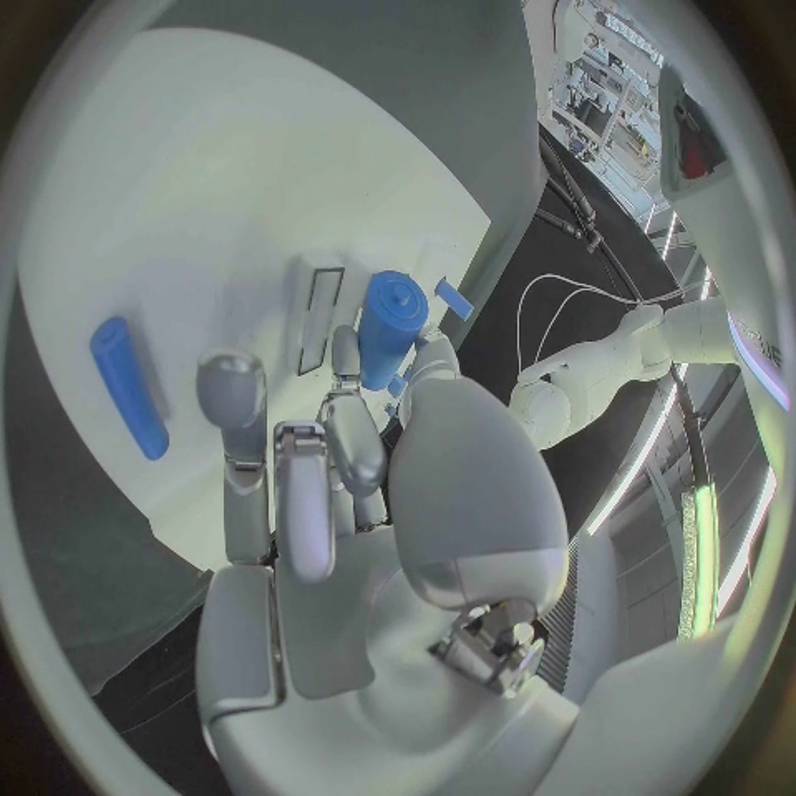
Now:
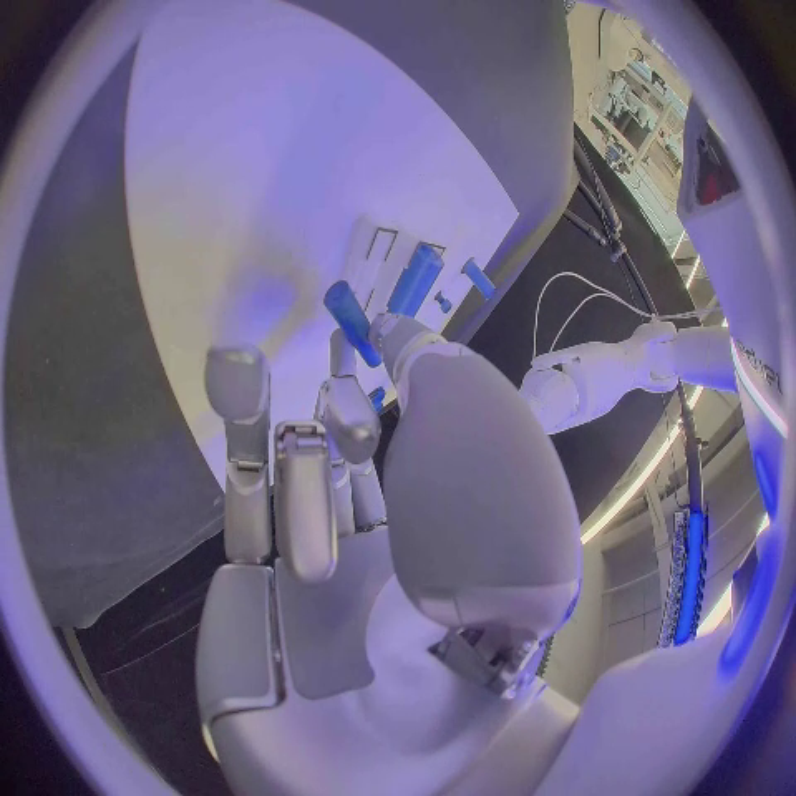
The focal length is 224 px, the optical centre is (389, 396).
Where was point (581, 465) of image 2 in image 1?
[578, 463]
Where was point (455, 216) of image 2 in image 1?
[417, 237]
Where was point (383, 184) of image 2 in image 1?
[318, 215]
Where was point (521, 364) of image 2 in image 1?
[507, 380]
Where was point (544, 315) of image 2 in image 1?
[526, 325]
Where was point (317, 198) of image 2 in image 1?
[232, 249]
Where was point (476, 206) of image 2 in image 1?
[442, 221]
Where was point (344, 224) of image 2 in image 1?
[274, 273]
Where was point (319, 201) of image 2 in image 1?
[235, 253]
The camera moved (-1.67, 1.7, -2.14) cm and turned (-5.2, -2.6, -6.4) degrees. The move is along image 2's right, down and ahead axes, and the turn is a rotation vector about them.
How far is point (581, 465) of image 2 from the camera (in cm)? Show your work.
In image 1: (578, 463)
Lens distortion: too large to triangulate
Estimated depth: about 78.6 cm
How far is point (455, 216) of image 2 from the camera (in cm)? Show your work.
In image 1: (417, 237)
Lens distortion: too large to triangulate
Estimated depth: about 16.2 cm
